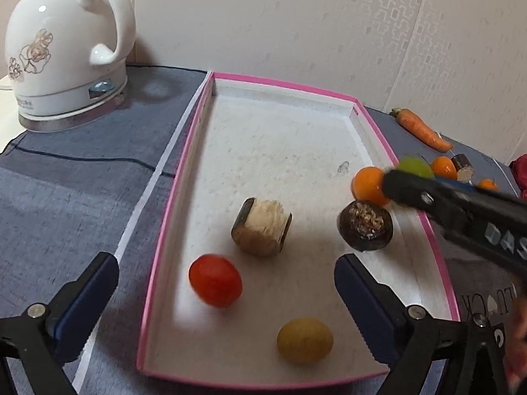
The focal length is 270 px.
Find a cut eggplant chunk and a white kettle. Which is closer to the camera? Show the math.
Cut eggplant chunk: at (263, 228), depth ≈ 14.9 cm
White kettle: at (68, 49), depth ≈ 19.7 cm
Depths: 14.9 < 19.7
Closer to the camera: cut eggplant chunk
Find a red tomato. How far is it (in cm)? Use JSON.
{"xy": [215, 280], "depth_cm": 12.6}
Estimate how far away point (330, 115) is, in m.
0.31
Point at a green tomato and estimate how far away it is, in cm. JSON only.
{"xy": [416, 166], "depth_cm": 13.4}
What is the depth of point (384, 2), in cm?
24.6
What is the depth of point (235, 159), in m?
0.23
